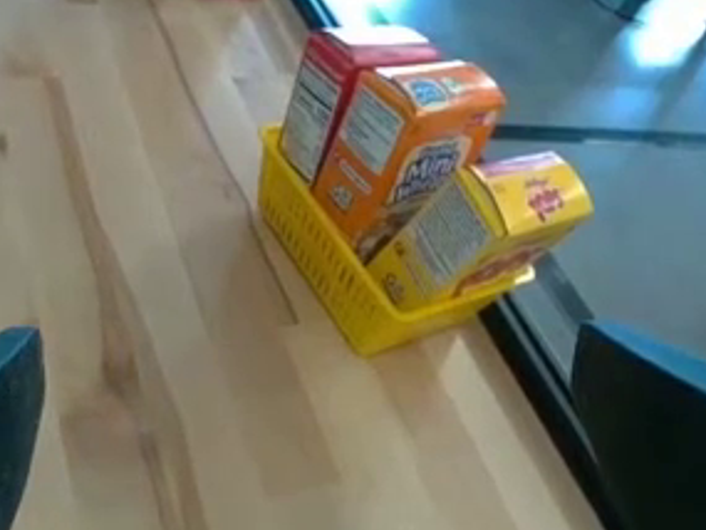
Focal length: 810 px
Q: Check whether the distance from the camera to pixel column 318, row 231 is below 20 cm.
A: No
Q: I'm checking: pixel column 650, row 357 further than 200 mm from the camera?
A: No
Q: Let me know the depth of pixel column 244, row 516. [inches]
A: 14.8 in
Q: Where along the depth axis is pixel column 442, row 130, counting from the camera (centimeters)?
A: 42.0 cm
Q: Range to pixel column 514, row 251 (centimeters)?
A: 42.3 cm
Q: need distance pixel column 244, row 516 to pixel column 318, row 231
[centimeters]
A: 16.3 cm
